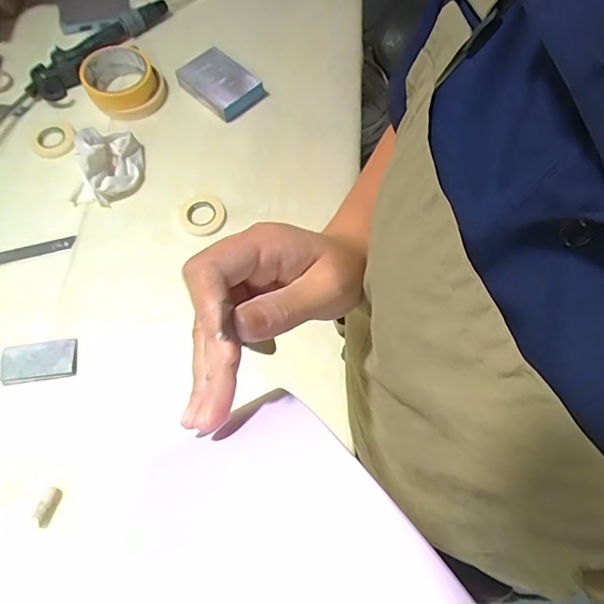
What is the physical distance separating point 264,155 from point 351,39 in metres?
0.228

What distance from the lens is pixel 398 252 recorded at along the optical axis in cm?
21.1

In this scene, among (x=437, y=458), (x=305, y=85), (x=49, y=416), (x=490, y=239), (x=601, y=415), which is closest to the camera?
(x=601, y=415)

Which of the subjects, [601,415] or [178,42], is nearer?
[601,415]

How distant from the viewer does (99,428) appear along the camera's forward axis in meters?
0.478

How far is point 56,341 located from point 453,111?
46.0 cm

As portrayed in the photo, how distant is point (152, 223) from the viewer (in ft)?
1.803

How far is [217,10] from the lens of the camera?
68.3 cm

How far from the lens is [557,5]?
0.467 feet

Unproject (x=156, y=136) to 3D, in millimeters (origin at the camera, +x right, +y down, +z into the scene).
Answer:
(-190, -217, 605)

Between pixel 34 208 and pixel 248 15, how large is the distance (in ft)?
1.377

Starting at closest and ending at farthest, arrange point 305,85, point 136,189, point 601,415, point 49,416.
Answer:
1. point 601,415
2. point 49,416
3. point 136,189
4. point 305,85

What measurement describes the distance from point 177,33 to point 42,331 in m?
0.467

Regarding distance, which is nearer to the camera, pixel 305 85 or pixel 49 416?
pixel 49 416

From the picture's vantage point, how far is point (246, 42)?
0.689 m

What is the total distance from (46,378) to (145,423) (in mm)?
111

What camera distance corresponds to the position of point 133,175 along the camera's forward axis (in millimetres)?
565

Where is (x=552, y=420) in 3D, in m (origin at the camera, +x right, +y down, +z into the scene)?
(0.083, 0.039, 0.152)

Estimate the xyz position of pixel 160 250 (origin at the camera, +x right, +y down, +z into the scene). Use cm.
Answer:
(-16.6, -6.0, 53.9)

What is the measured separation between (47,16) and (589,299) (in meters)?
0.849

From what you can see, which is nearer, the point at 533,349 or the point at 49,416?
the point at 533,349

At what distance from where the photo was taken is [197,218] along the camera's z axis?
1.822 feet

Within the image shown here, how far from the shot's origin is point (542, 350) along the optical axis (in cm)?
15.6
